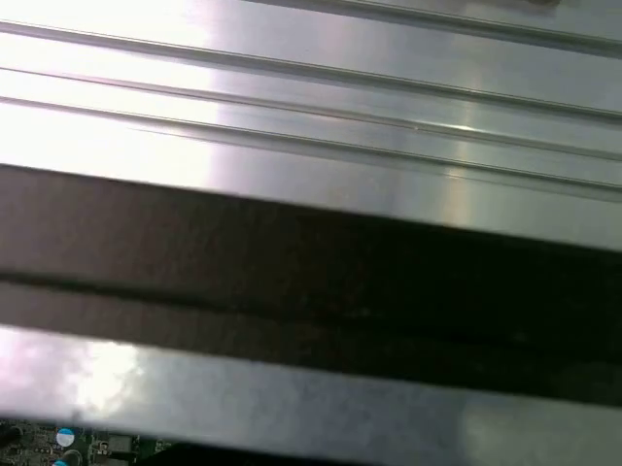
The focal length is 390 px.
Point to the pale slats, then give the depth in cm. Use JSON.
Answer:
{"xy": [311, 87], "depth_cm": 19.7}

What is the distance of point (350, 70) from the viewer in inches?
7.72

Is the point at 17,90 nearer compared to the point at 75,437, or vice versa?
the point at 75,437

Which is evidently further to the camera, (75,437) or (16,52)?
(16,52)

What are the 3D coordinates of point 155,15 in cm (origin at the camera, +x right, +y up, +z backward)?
(-7.9, 11.5, -19.6)

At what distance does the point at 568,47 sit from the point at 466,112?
0.208 ft

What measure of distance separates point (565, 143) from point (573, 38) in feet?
0.184

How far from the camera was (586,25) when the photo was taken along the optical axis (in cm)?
19.6

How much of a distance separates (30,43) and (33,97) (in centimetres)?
2.9

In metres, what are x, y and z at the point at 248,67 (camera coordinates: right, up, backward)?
(-0.032, 0.088, -0.198)

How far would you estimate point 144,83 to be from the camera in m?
0.198

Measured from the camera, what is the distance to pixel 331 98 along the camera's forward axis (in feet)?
0.648

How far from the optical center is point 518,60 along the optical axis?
19.7cm

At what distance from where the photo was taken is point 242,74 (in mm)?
198

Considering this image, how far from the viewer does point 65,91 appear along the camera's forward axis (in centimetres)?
19.8

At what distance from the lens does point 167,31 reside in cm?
19.6

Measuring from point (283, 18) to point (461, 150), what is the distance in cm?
11.5
